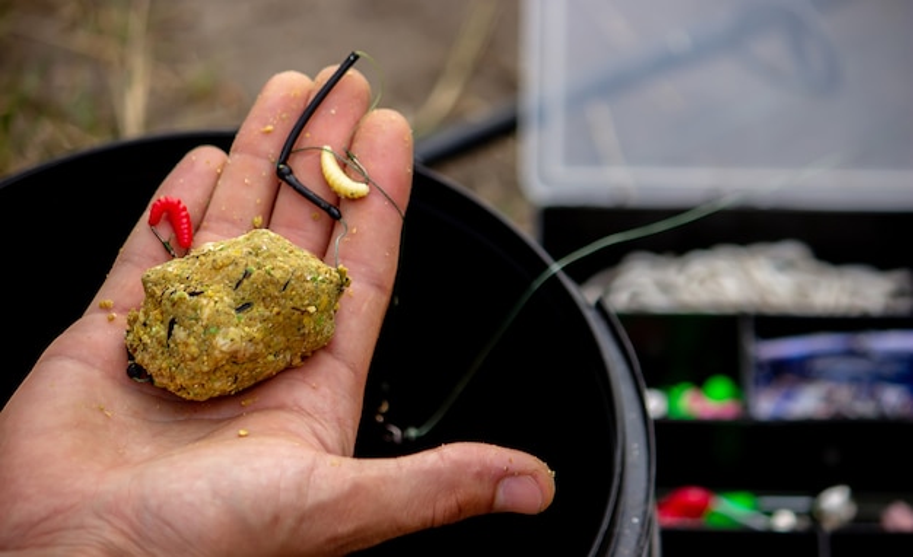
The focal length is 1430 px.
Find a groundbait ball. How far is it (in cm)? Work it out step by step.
Position in the image: (231, 314)
Endpoints: (129, 355), (344, 273)
Span in pixels = √((344 − 129)² + (355 − 273)²) = 230 px
Actual span ≈ 5.3 cm
Distance from the camera = focal length × actual span / span in pixels = 1430 × 5.3 / 230 = 33.0 cm
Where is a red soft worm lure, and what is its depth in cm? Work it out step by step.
Position in the image: (174, 219)
Endpoints: (159, 197), (188, 248)
Span in pixels = √((188 − 159)² + (248 − 197)²) = 59 px
Actual span ≈ 1.5 cm
Distance from the camera = focal length × actual span / span in pixels = 1430 × 1.5 / 59 = 36.4 cm
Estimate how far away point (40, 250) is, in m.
0.377
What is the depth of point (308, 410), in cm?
32.8
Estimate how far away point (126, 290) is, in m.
0.350
